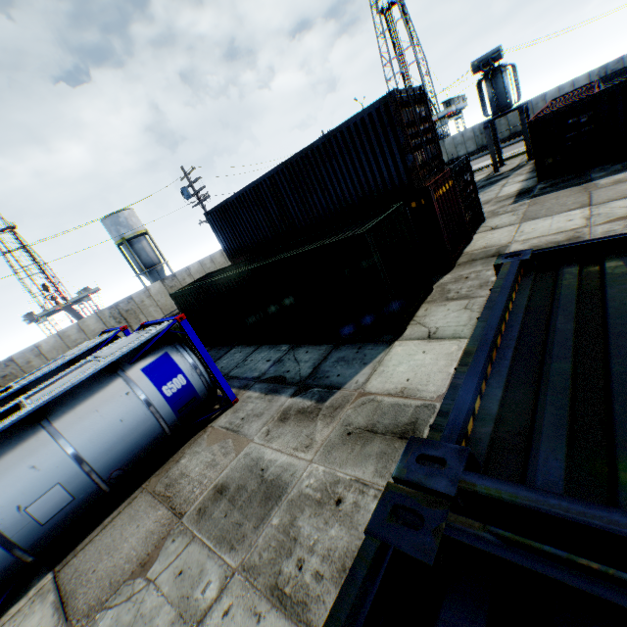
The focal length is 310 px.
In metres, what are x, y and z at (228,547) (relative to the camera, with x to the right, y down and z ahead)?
(-1.37, 3.78, 5.07)

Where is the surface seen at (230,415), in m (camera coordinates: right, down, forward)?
(-2.31, 2.85, 8.73)

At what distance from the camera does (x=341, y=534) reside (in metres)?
4.46

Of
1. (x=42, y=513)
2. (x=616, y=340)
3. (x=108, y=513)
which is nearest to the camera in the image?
(x=616, y=340)

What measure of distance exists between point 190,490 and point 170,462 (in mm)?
1593

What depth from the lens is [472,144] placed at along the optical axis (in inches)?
1586

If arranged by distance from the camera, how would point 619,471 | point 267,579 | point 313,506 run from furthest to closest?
1. point 313,506
2. point 267,579
3. point 619,471

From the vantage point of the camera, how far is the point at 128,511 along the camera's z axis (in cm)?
695

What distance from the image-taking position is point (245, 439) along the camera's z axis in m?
7.46

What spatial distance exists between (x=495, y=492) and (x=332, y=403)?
621 centimetres

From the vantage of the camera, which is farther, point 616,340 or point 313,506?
point 313,506

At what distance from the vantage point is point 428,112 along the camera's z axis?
11344 mm

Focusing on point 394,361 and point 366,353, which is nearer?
point 394,361

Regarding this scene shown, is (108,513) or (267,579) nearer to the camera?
(267,579)

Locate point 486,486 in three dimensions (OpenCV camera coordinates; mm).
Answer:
(683, 683, 1238)

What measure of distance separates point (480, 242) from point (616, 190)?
4.58 metres

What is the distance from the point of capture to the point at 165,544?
5691 mm

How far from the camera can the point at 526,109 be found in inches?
887

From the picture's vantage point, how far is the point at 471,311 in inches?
322

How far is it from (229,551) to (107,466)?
3781 millimetres

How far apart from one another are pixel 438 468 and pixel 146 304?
84.1 feet

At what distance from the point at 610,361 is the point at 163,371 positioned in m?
8.38

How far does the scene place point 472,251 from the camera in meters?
11.8
